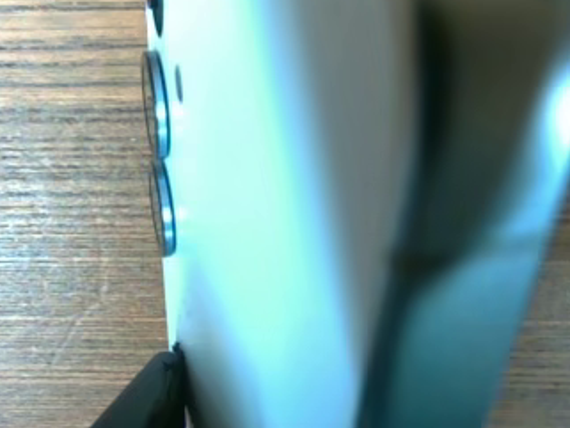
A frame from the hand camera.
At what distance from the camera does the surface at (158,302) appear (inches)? I'd say 4.4 in.
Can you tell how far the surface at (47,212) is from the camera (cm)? Estimated at 10.0 cm.
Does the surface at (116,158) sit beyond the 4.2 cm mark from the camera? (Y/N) Y
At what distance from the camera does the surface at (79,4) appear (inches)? Roughly 3.2 in.
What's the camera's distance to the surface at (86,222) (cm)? About 10.1 cm.
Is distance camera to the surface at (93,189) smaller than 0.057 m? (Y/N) N
